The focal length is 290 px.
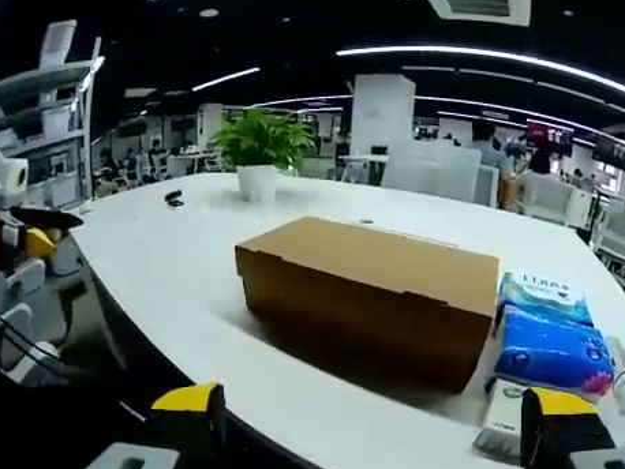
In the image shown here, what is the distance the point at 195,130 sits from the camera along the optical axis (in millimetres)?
5745

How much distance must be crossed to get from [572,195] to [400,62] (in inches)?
150.60

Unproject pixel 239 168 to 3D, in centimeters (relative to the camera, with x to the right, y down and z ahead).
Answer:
(-26.4, -23.6, 98.8)

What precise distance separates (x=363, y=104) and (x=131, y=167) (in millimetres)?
4851

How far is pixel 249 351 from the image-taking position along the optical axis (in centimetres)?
30.5

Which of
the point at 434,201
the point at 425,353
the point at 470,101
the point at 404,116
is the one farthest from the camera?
the point at 404,116

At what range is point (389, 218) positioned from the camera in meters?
0.817

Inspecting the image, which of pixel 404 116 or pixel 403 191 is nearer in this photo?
pixel 403 191

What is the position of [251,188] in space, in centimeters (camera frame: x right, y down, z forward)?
(-21.9, -16.4, 100.7)

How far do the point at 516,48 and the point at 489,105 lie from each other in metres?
2.201

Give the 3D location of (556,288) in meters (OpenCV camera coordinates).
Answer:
(0.316, 0.065, 0.273)

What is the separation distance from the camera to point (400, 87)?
5230mm

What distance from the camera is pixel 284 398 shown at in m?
0.239

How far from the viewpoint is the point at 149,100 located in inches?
204.20

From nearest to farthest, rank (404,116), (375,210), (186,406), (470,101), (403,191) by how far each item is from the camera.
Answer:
(186,406) < (375,210) < (403,191) < (470,101) < (404,116)

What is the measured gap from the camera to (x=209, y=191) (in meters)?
1.266

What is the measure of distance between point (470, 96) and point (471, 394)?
596.1cm

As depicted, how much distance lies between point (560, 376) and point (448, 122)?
5.772 m

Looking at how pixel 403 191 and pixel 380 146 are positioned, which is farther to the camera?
pixel 380 146

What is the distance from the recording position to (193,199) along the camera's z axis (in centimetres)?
112.0

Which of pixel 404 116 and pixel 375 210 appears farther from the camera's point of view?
pixel 404 116

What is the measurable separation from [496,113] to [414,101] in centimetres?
168.8

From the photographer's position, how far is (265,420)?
214 mm
